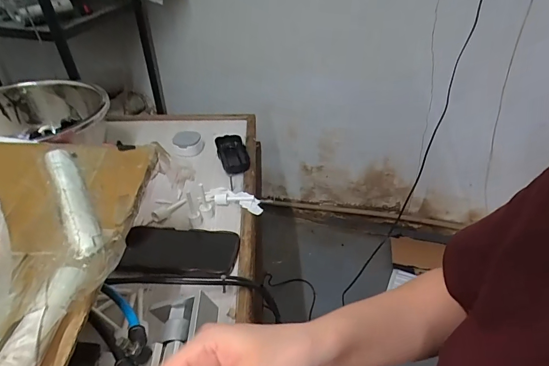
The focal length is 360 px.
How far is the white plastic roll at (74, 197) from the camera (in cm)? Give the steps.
Edges: (55, 149), (90, 255)
Real span ≈ 11.3 cm
Apparent span = √((90 - 55)² + (255 - 149)²) = 112 px
Distance from the camera = focal length × real span / apparent span = 360 × 11.3 / 112 = 36.3 cm
